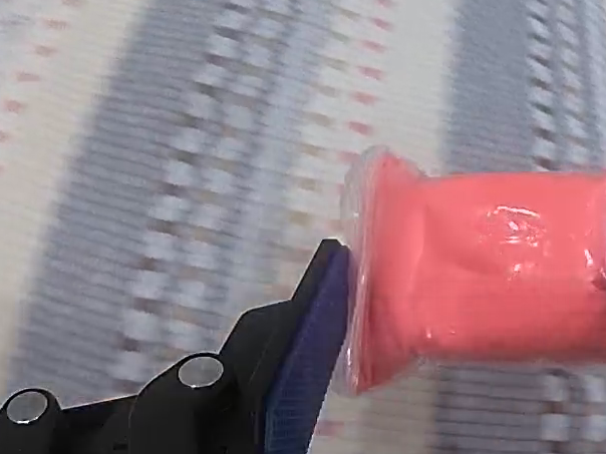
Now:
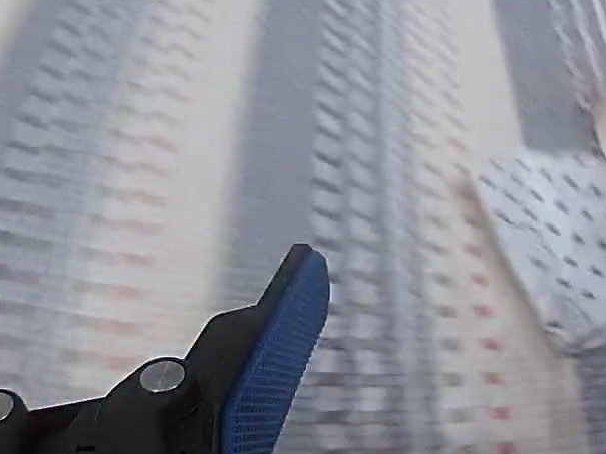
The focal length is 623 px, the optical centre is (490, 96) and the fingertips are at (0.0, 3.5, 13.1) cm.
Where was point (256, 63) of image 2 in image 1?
out of view
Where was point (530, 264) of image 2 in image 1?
out of view
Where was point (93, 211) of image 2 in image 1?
[313, 78]
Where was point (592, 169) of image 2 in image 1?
out of view
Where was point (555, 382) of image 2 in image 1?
out of view
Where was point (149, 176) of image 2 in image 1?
[369, 50]
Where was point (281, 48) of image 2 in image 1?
out of view
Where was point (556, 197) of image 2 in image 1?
out of view
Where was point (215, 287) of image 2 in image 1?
[440, 162]
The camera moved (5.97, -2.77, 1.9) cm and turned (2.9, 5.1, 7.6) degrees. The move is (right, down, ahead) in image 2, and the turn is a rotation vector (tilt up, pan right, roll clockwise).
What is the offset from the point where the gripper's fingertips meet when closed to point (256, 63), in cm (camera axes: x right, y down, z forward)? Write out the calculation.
Same point in image 1: out of view, so can't triangulate
Estimated depth ≈ 25.6 cm
Right of the camera ≈ -10.2 cm
Down from the camera ≈ -1.4 cm
From the fingertips = (right, down, depth) - fingertips = (-10.2, -1.4, 25.6) - (0.0, 3.5, 13.1) = (-10.2, -4.9, 12.5) cm
Between the fingers? no
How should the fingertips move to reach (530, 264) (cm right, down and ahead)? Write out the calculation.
Same point in image 1: out of view, so can't triangulate
Estimated depth ≈ 22.9 cm
Right of the camera ≈ 1.5 cm
Down from the camera ≈ 6.4 cm
From the fingertips = (right, down, depth) - fingertips = (1.5, 6.4, 22.9) - (0.0, 3.5, 13.1) = (1.5, 2.9, 9.8) cm
Between the fingers? no
